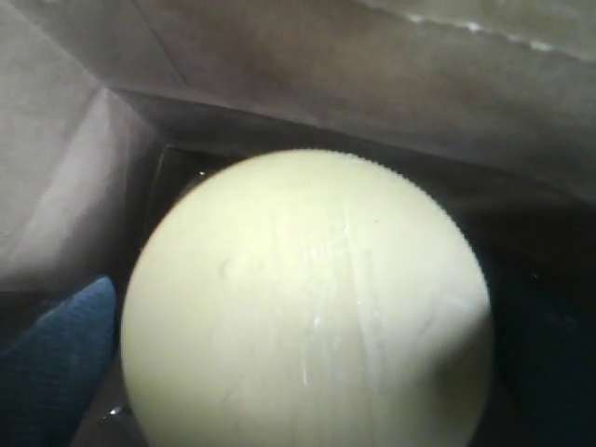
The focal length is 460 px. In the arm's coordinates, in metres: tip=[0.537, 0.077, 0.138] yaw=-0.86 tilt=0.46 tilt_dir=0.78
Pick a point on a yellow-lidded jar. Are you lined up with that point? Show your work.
Yellow-lidded jar: at (307, 308)
Going straight down, the gripper lands at: (302, 333)
Gap right in the picture: about 0.000 m
Gap up in the picture: about 0.013 m
Picture right, in the arm's axes = (cos(yaw), sin(yaw)) = (cos(-0.86), sin(-0.86)) = (0.652, -0.758)
Picture up, in the arm's axes = (-sin(yaw), cos(yaw)) = (0.758, 0.652)
Move = gap right * picture right + gap up * picture up = 0.000 * (0.652, -0.758) + 0.013 * (0.758, 0.652) = (0.010, 0.008) m
Target = tip + move = (0.537, 0.077) + (0.010, 0.008) = (0.547, 0.085) m
Distance to move = sqrt(0.010^2 + 0.008^2) = 0.013 m
Lined up (within 0.02 m)? 0.013 < 0.02, so yes
